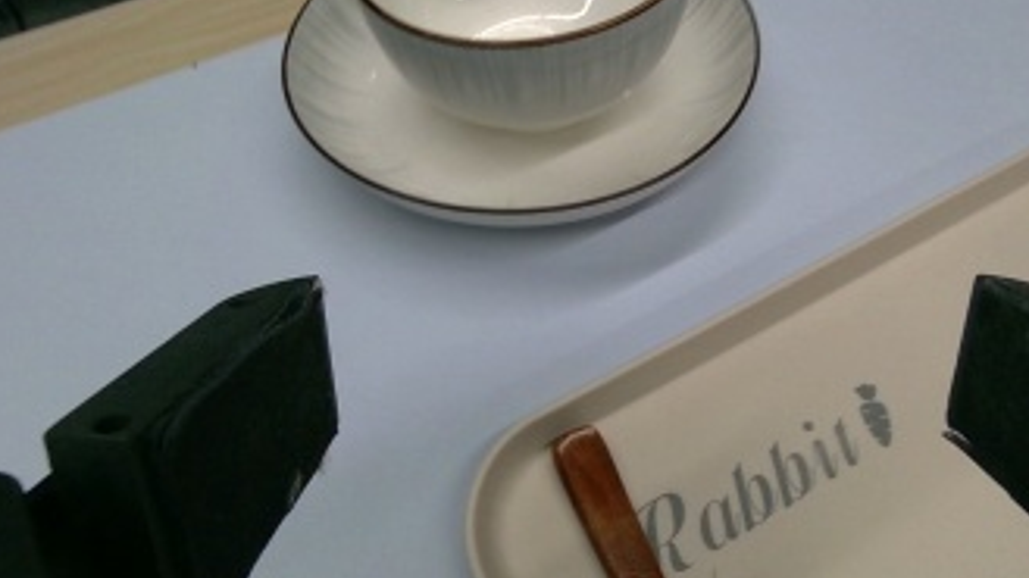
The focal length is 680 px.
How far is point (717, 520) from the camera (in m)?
0.19
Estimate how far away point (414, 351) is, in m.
0.22
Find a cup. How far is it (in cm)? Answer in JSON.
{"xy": [523, 14], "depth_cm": 26.6}
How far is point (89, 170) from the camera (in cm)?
26.7
